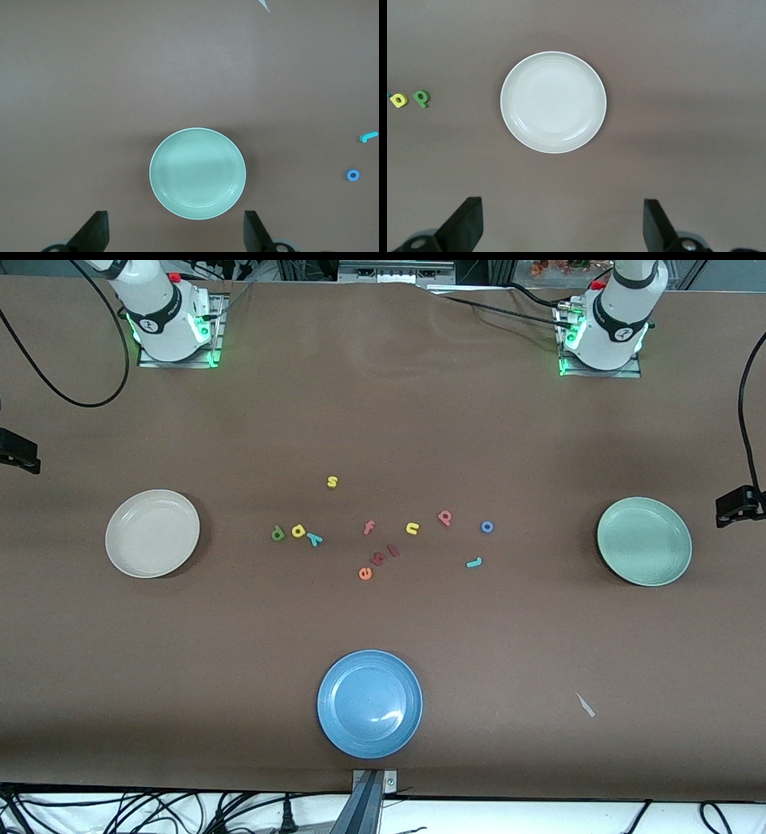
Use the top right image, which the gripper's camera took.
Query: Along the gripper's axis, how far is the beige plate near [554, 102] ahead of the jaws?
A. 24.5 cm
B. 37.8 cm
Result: B. 37.8 cm
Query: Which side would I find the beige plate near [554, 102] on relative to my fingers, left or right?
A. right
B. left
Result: B. left
